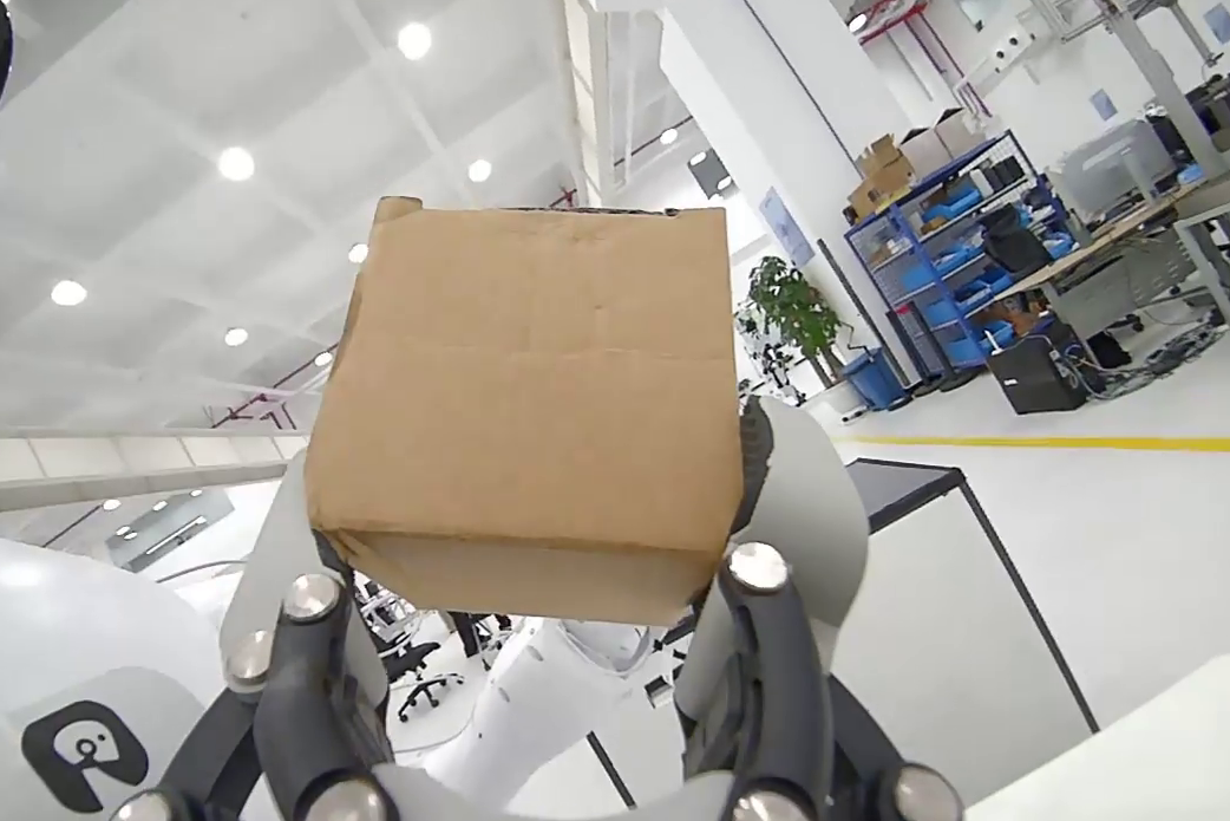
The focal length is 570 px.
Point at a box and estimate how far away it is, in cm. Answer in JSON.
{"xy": [528, 432], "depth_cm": 10.2}
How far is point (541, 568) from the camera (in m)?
0.103
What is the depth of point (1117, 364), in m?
2.884
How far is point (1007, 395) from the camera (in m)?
3.255
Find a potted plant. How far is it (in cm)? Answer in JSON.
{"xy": [790, 303], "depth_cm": 517.6}
